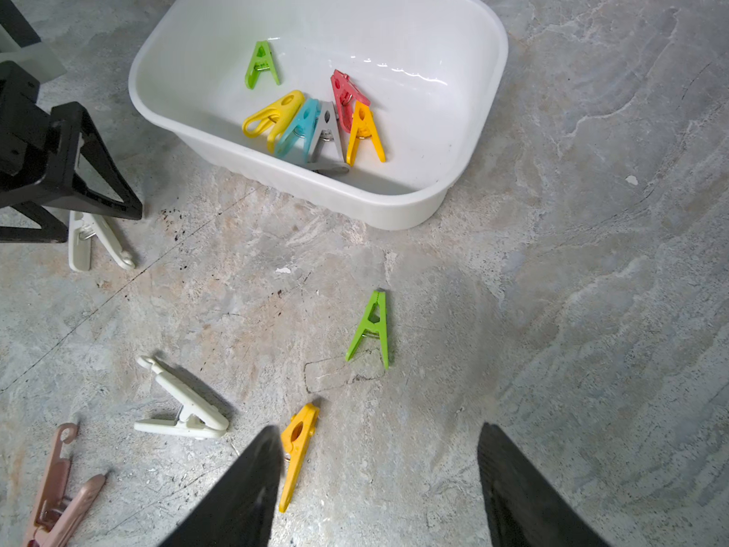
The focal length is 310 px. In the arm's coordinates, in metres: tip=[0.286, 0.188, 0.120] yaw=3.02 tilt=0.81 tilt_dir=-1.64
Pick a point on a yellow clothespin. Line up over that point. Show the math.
Yellow clothespin: at (299, 453)
Where the gripper would land: (384, 413)
Gap right in the picture: about -0.052 m
Gap up in the picture: about -0.020 m
Picture right, in the arm's axes = (cos(yaw), sin(yaw)) = (cos(3.02), sin(3.02)) = (-0.993, 0.121)
Picture up, in the arm's axes = (-sin(yaw), cos(yaw)) = (-0.121, -0.993)
Move = gap right * picture right + gap up * picture up = -0.052 * (-0.993, 0.121) + (-0.020) * (-0.121, -0.993) = (0.054, 0.014) m
Goal = tip + move = (0.286, 0.188) + (0.054, 0.014) = (0.340, 0.202) m
Length of the move = sqrt(0.054^2 + 0.014^2) = 0.056 m
Lined up before moving (within 0.02 m)? 0.056 >= 0.02, so no
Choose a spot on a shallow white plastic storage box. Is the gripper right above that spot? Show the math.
Shallow white plastic storage box: at (406, 210)
Where the gripper would land: (384, 413)
Gap right in the picture: about 0.015 m
Gap up in the picture: about 0.108 m
Picture right, in the arm's axes = (cos(yaw), sin(yaw)) = (cos(3.02), sin(3.02)) = (-0.993, 0.121)
Picture up, in the arm's axes = (-sin(yaw), cos(yaw)) = (-0.121, -0.993)
Move = gap right * picture right + gap up * picture up = 0.015 * (-0.993, 0.121) + 0.108 * (-0.121, -0.993) = (-0.028, -0.105) m
Goal = tip + move = (0.286, 0.188) + (-0.028, -0.105) = (0.258, 0.083) m
Length of the move = sqrt((-0.028)^2 + (-0.105)^2) = 0.109 m
Lined up (within 0.02 m)? 0.109 >= 0.02, so no
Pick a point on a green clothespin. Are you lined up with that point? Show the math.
Green clothespin: at (377, 308)
Where the gripper would land: (384, 413)
Gap right in the picture: about -0.005 m
Gap up in the picture: about 0.064 m
Picture right, in the arm's axes = (cos(yaw), sin(yaw)) = (cos(3.02), sin(3.02)) = (-0.993, 0.121)
Picture up, in the arm's axes = (-sin(yaw), cos(yaw)) = (-0.121, -0.993)
Move = gap right * picture right + gap up * picture up = -0.005 * (-0.993, 0.121) + 0.064 * (-0.121, -0.993) = (-0.003, -0.064) m
Goal = tip + move = (0.286, 0.188) + (-0.003, -0.064) = (0.283, 0.124) m
Length of the move = sqrt((-0.003)^2 + (-0.064)^2) = 0.064 m
Lined up (within 0.02 m)? 0.064 >= 0.02, so no
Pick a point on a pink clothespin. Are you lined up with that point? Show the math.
Pink clothespin: at (60, 491)
Where the gripper would land: (384, 413)
Gap right in the picture: about -0.206 m
Gap up in the picture: about -0.045 m
Picture right, in the arm's axes = (cos(yaw), sin(yaw)) = (cos(3.02), sin(3.02)) = (-0.993, 0.121)
Picture up, in the arm's axes = (-sin(yaw), cos(yaw)) = (-0.121, -0.993)
Move = gap right * picture right + gap up * picture up = -0.206 * (-0.993, 0.121) + (-0.045) * (-0.121, -0.993) = (0.210, 0.020) m
Goal = tip + move = (0.286, 0.188) + (0.210, 0.020) = (0.496, 0.208) m
Length of the move = sqrt(0.210^2 + 0.020^2) = 0.211 m
Lined up (within 0.02 m)? 0.211 >= 0.02, so no
